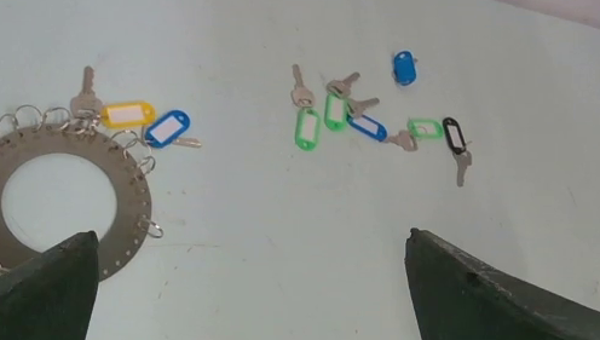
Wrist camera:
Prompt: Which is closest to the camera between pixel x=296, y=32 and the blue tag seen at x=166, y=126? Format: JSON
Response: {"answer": "blue tag seen at x=166, y=126"}

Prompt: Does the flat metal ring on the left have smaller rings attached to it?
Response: Yes, several small wire rings are attached along its edge.

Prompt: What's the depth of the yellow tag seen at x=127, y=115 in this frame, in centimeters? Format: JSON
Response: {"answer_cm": 44.8}

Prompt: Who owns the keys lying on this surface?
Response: Can't tell from the photo.

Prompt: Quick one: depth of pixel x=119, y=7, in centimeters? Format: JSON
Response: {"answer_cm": 49.5}

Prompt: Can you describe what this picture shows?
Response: Several keys with colourful plastic tags lie on a pale surface beside a flat metal ring holding small wire rings, with two dark gripper fingers at the bottom edge.

